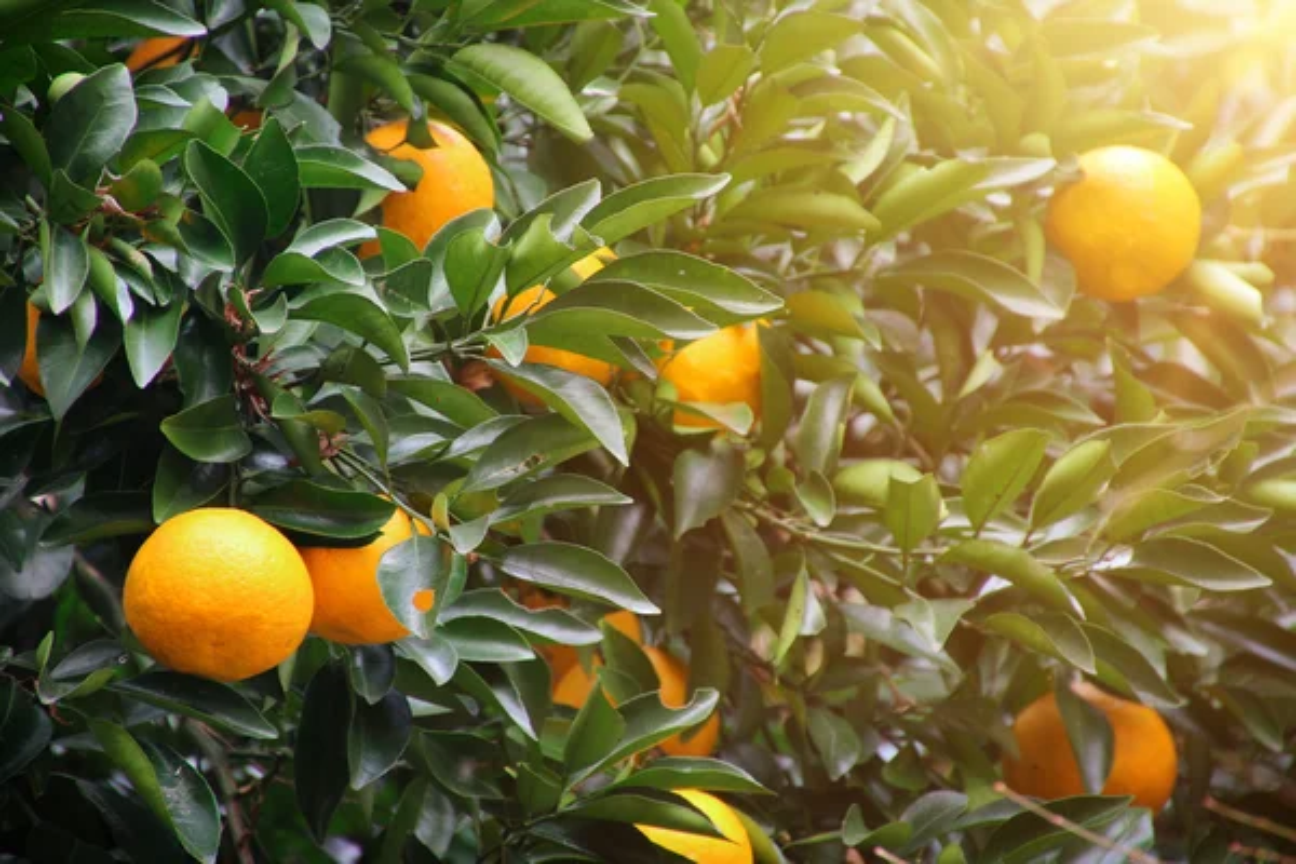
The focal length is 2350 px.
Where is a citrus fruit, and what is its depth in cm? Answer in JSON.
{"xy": [219, 595], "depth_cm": 82.1}
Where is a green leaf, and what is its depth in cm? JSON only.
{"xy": [975, 281], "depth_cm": 104.3}
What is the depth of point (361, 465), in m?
0.892
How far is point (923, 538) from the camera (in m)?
0.983
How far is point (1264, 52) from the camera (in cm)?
119.4
